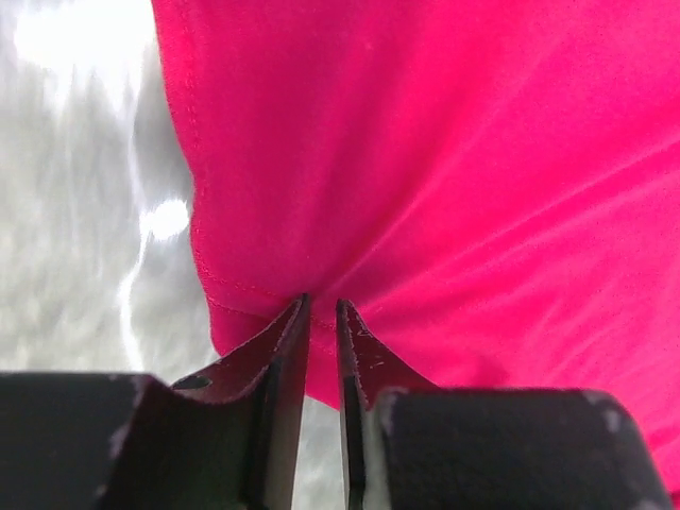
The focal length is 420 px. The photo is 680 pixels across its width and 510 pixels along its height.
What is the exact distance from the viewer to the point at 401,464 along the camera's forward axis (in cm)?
3.0

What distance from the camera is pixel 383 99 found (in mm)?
122

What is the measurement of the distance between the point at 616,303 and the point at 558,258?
51 mm

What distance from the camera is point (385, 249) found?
0.483ft

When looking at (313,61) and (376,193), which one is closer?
(313,61)

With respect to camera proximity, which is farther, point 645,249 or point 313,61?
point 645,249

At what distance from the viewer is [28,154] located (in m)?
0.110

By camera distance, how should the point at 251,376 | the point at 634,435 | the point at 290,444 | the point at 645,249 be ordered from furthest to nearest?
the point at 645,249, the point at 290,444, the point at 251,376, the point at 634,435

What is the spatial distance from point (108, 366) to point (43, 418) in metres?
0.136

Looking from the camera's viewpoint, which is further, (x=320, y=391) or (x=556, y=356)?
(x=556, y=356)

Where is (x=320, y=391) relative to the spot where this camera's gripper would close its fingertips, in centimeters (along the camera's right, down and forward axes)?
(-0.2, 4.0, 2.8)

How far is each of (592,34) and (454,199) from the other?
0.063 meters

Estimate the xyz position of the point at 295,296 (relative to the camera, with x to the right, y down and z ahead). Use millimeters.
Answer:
(-15, 14, 152)

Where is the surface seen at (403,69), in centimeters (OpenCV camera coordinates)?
(1.8, -5.4, 11.8)

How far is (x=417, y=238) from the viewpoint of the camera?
14.6cm

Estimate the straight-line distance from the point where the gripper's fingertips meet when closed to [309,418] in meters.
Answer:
0.068

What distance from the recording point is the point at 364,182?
134mm

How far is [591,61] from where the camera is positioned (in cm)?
12.9

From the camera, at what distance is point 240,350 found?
94 mm

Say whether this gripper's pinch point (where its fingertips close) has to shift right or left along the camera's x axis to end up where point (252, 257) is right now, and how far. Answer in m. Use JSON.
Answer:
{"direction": "left", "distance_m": 0.023}

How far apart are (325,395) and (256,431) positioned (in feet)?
0.395

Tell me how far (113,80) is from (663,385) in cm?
29.9

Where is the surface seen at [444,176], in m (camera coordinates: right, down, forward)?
(0.035, -0.027, 0.137)

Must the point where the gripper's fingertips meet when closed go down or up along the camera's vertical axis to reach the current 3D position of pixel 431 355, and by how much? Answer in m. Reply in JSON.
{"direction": "down", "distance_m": 0.025}

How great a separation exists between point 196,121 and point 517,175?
0.106m

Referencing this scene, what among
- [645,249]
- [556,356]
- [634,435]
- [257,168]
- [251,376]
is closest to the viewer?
[634,435]

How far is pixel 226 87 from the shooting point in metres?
0.114
